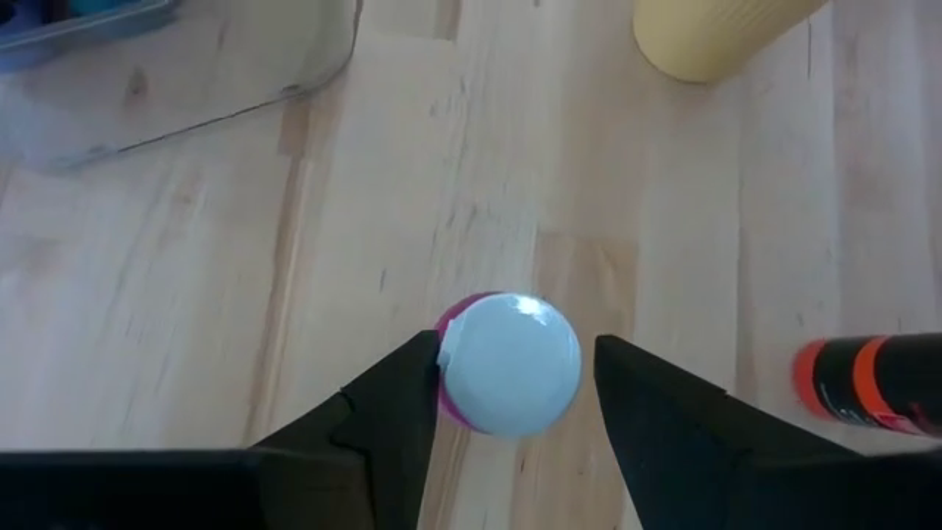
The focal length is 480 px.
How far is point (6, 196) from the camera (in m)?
0.18
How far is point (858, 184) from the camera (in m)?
0.21
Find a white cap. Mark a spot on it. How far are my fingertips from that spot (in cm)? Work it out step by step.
Where the fingertips would meet: at (519, 353), depth ≈ 11.0 cm
White cap: at (508, 358), depth ≈ 9.3 cm
Forward = object depth − fingertip depth = 9.3 − 11.0 = -1.7 cm
Right of the fingertips ≈ -0.4 cm
Down from the fingertips ≈ -0.2 cm
Total distance = √(forward² + right² + down²) = √((-1.7)² + (-0.4)² + (-0.2)²) = 1.8 cm
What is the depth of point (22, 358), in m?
0.17
